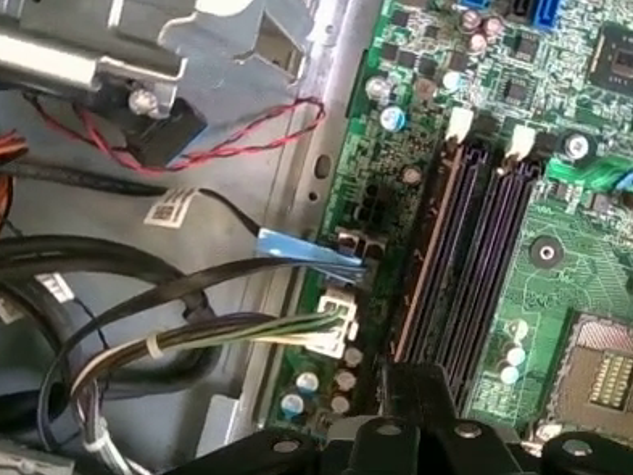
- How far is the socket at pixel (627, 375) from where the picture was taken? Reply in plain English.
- Roughly 22.7 cm.
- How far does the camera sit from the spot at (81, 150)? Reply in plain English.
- 23.9 cm.
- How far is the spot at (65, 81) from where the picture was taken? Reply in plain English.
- The spot at (65, 81) sits about 9.1 cm away.
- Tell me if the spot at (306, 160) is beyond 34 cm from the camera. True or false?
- false
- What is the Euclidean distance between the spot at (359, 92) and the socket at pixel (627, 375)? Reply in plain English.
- Around 14.1 cm, point to point.
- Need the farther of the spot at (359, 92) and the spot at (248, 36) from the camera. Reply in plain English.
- Looks like the spot at (359, 92).
